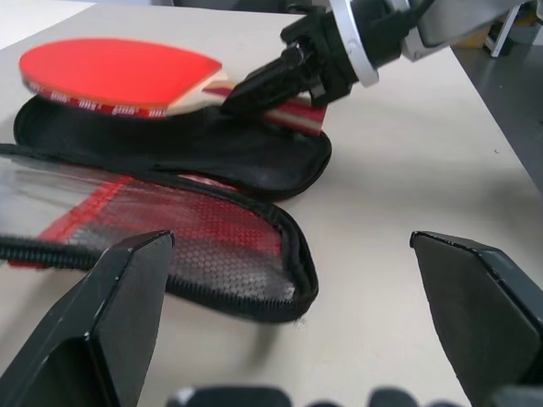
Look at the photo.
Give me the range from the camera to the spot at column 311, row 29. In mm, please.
The spot at column 311, row 29 lies at roughly 244 mm from the camera.
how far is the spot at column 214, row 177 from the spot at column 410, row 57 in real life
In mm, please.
The real-world distance between the spot at column 410, row 57 and the spot at column 214, row 177 is approximately 154 mm.
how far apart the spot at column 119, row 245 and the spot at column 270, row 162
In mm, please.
The vector from the spot at column 119, row 245 to the spot at column 270, row 162 has a length of 209 mm.
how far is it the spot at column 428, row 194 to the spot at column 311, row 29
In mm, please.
The straight-line distance between the spot at column 428, row 194 and the spot at column 311, row 29 is 148 mm.
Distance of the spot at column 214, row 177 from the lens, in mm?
Seen from the camera, the spot at column 214, row 177 lies at a depth of 243 mm.
